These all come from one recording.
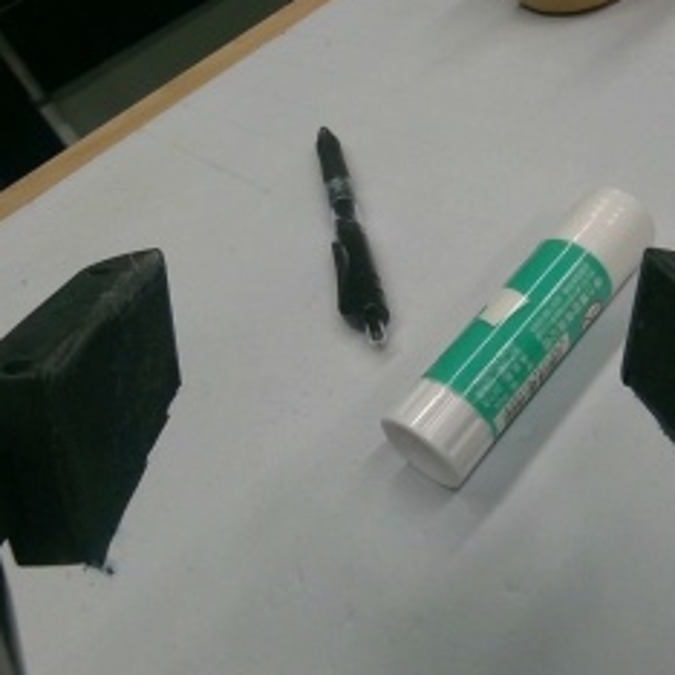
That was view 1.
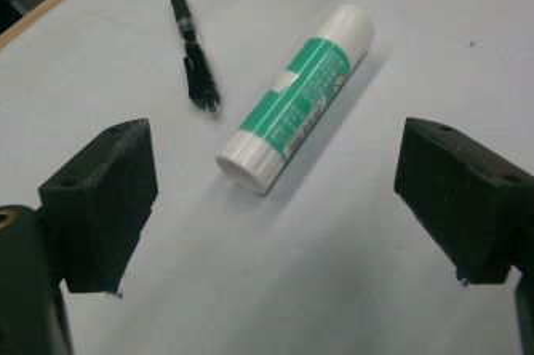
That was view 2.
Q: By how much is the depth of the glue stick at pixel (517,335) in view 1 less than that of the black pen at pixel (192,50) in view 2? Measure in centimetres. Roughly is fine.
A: 5 cm
